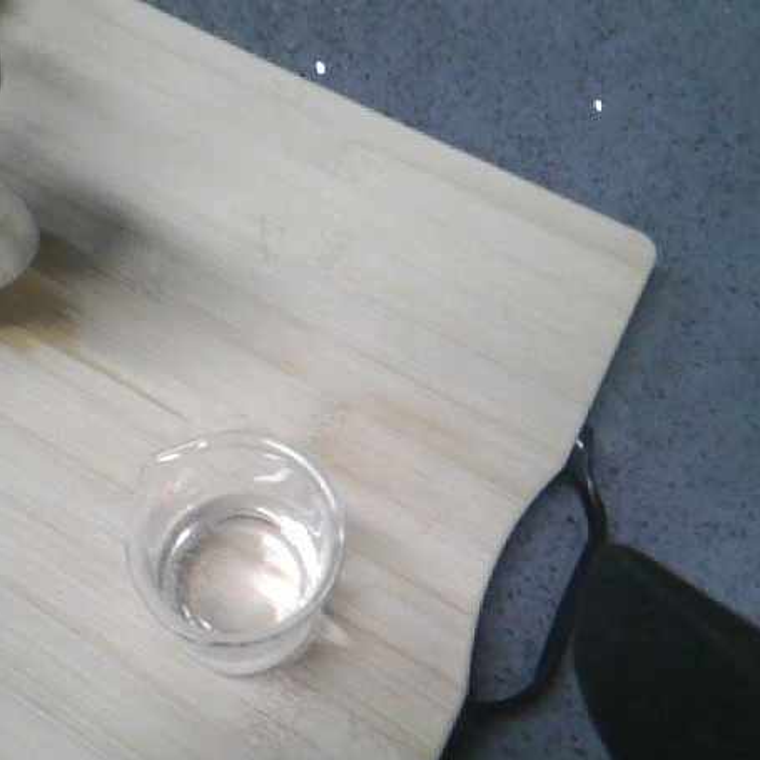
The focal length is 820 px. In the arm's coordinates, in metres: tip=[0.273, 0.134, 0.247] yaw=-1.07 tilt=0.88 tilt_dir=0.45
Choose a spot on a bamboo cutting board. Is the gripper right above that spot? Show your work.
Bamboo cutting board: at (271, 259)
Where the gripper would land: (267, 723)
Offset right in the image ≈ 0.003 m
Offset up in the image ≈ 0.151 m
Image right, in the arm's axes = (cos(yaw), sin(yaw)) = (cos(-1.07), sin(-1.07)) = (0.480, -0.877)
Image up, in the arm's axes = (-sin(yaw), cos(yaw)) = (0.877, 0.480)
Move = offset right × image right + offset up × image up = 0.003 × (0.480, -0.877) + 0.151 × (0.877, 0.480) = (0.134, 0.070) m
Target = tip + move = (0.273, 0.134) + (0.134, 0.070) = (0.407, 0.204) m
Distance to move = √(0.134² + 0.070²) = 0.151 m
Lined up (within 0.02 m)? 0.151 ≥ 0.02, so no
